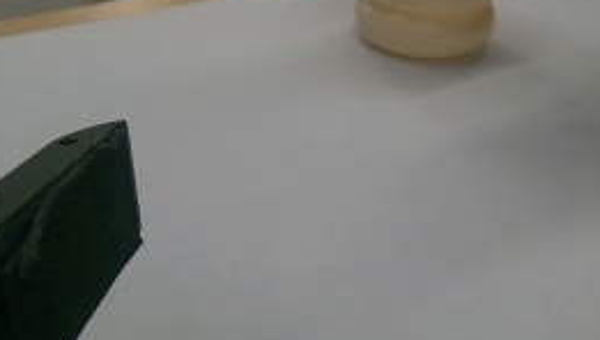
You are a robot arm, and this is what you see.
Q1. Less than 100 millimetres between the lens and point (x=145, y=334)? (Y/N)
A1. N.

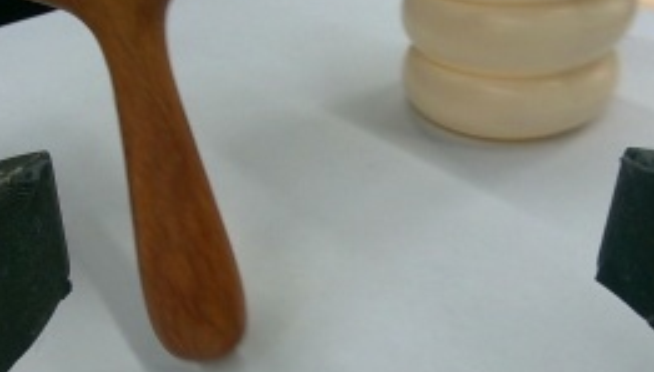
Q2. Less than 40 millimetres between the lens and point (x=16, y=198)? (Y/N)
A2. N.

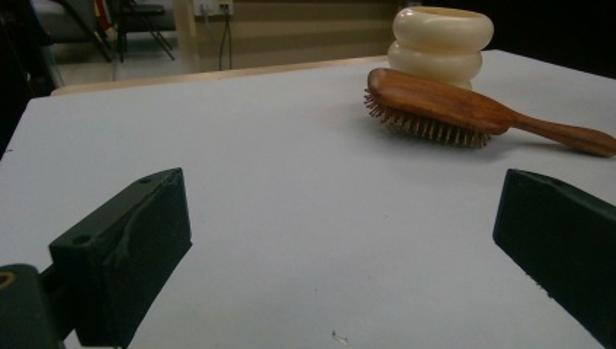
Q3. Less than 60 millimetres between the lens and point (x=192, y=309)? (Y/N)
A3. N.

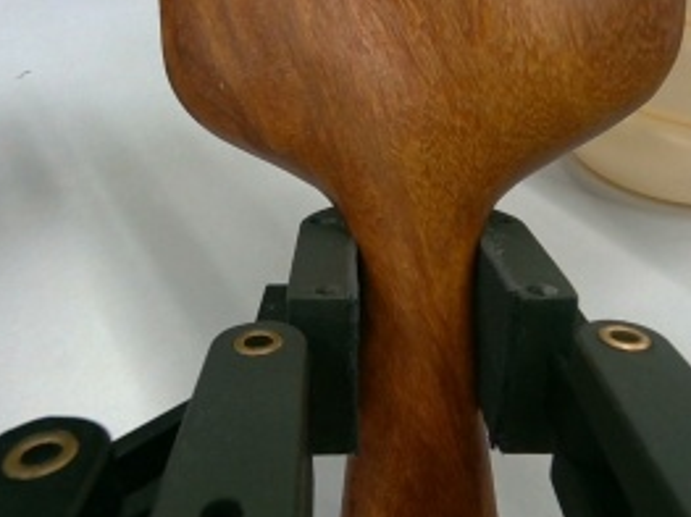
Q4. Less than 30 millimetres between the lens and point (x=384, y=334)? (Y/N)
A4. N.

